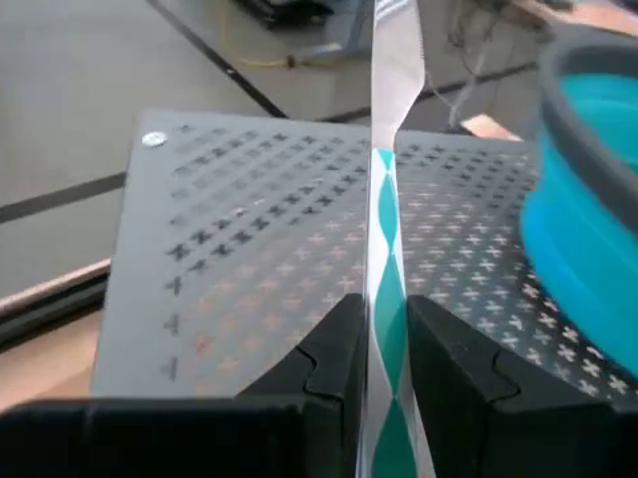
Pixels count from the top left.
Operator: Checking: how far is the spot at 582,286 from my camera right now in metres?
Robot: about 0.157 m
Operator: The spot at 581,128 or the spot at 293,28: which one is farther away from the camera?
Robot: the spot at 293,28
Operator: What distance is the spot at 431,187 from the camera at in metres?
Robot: about 0.220 m
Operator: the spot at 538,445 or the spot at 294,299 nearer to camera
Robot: the spot at 538,445
